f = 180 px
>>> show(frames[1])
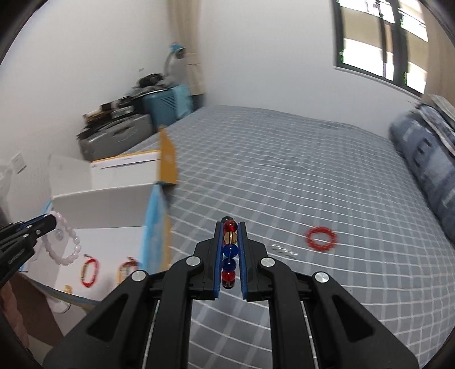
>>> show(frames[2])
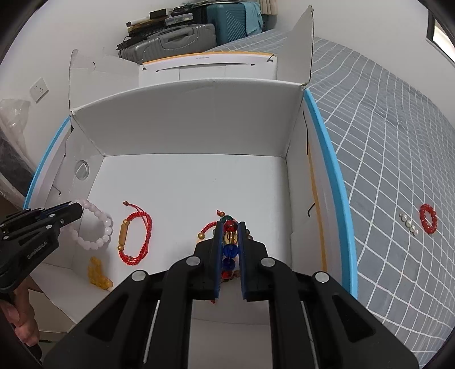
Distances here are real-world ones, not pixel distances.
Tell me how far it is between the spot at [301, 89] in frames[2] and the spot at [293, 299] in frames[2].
~17.8 centimetres
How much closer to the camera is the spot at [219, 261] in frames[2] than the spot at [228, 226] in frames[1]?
3.9 centimetres
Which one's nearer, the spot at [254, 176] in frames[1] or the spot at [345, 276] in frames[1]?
The spot at [345, 276] in frames[1]
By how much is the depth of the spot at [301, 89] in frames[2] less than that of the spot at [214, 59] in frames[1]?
91.3 centimetres
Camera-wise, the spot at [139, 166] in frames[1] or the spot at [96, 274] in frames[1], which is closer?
The spot at [96, 274] in frames[1]
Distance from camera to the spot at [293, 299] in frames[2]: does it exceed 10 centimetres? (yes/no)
No
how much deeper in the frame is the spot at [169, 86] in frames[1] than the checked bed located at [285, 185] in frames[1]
~49.8 centimetres
